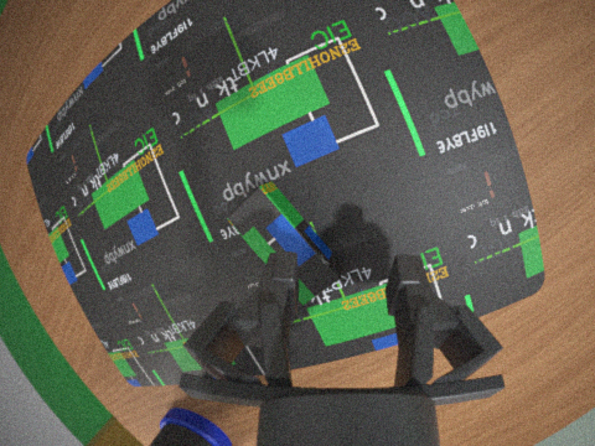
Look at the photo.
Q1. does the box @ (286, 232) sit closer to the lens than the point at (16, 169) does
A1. yes

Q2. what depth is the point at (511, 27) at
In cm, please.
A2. It's roughly 13.2 cm from the lens.

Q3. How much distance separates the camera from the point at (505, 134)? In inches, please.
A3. Roughly 5.9 in.

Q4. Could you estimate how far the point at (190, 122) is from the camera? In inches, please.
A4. 7.9 in.

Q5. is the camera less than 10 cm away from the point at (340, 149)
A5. no

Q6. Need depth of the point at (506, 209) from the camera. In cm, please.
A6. It's roughly 16.1 cm from the lens.

